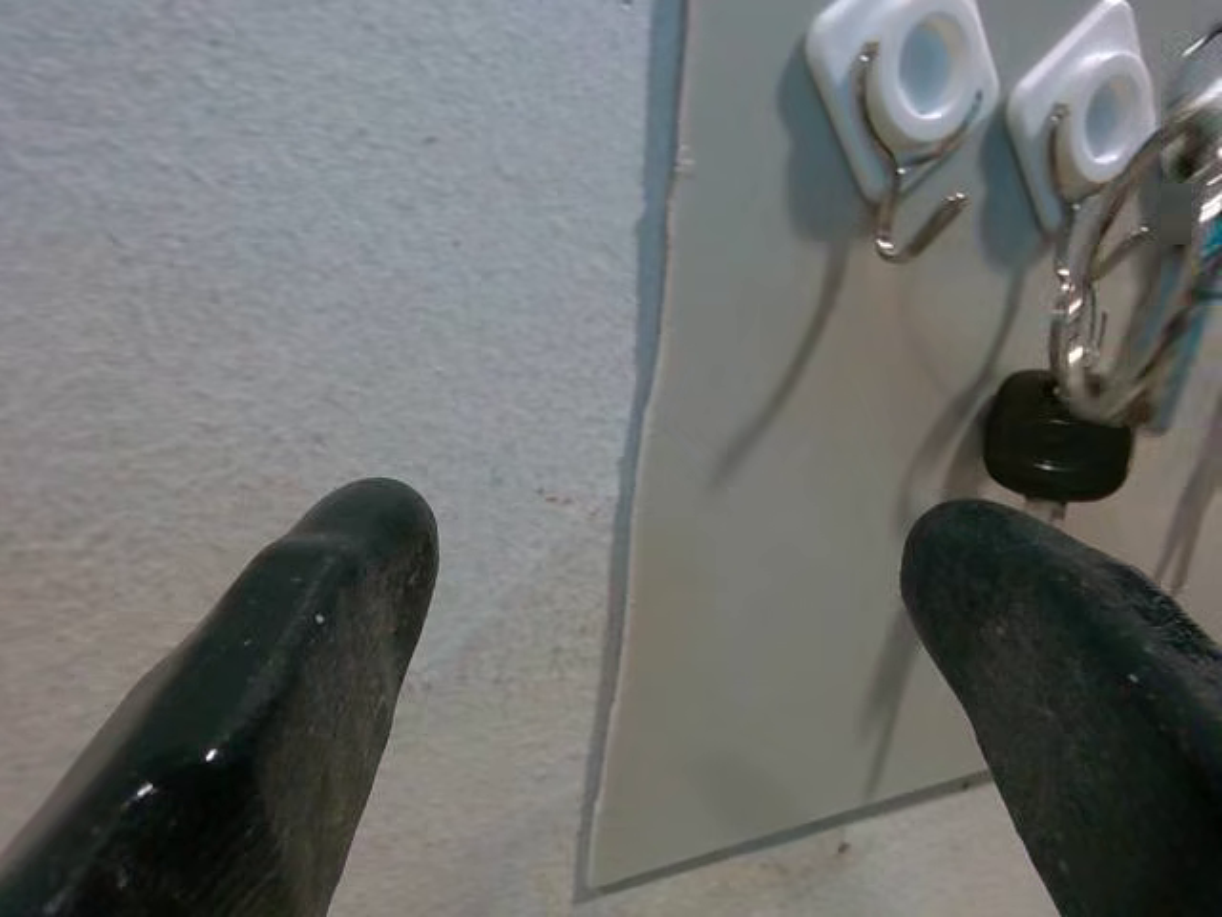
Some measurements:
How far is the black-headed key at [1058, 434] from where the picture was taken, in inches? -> ~8.0 inches
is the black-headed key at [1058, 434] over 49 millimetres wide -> no
